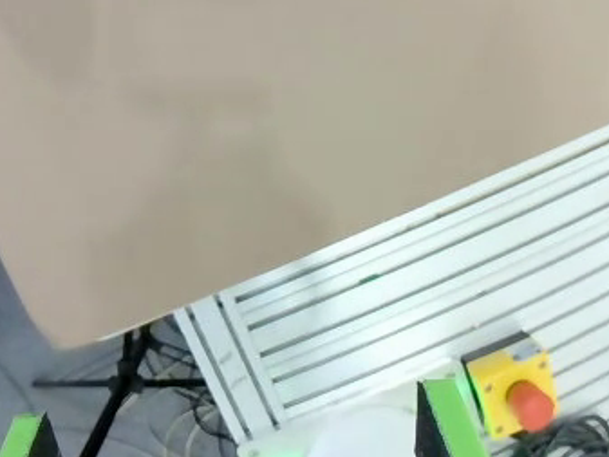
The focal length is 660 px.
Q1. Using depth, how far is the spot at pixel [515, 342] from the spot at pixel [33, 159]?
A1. around 48.9 centimetres

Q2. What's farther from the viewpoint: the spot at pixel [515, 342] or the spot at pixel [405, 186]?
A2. the spot at pixel [515, 342]

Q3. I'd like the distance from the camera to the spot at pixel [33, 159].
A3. around 44.1 centimetres

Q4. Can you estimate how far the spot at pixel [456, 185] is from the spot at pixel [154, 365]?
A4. around 105.9 centimetres

